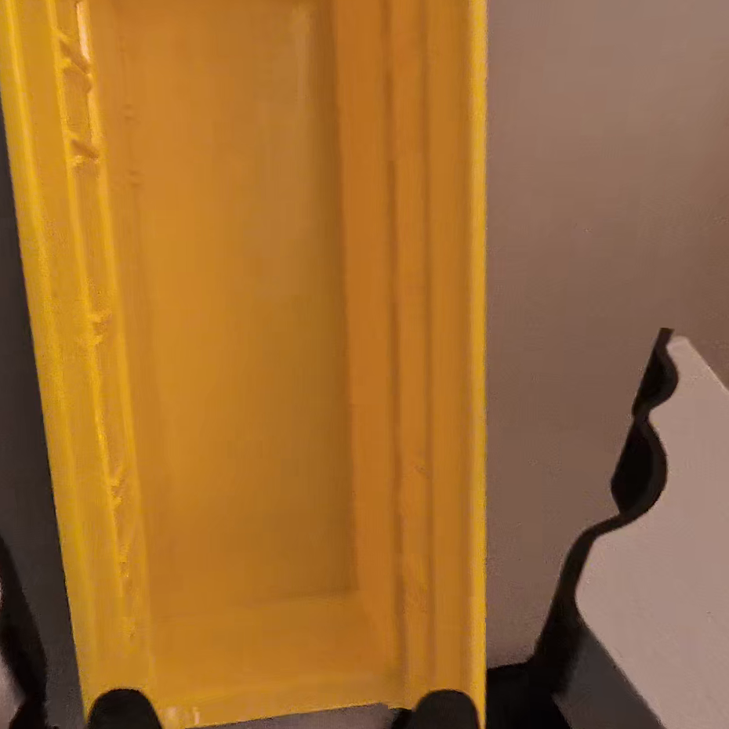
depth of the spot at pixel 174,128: 22.6cm
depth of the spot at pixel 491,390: 27.4cm
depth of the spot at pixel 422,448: 19.1cm
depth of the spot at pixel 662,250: 28.0cm
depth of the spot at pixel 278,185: 23.8cm
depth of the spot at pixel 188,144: 22.8cm
